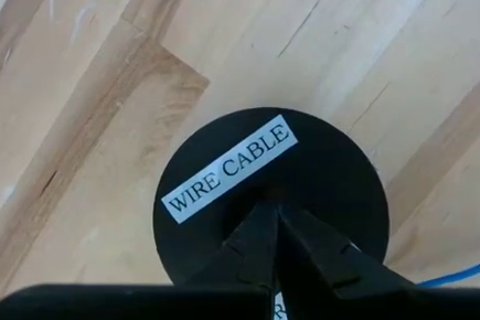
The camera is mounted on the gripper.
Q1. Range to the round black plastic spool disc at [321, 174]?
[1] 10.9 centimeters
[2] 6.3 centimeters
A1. 1

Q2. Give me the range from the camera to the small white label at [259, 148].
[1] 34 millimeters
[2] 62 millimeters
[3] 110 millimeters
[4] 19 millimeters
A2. 3

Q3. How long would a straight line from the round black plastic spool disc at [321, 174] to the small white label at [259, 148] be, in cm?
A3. 2.1 centimeters

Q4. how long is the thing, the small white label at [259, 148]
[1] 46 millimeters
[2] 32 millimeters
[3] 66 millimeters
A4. 1

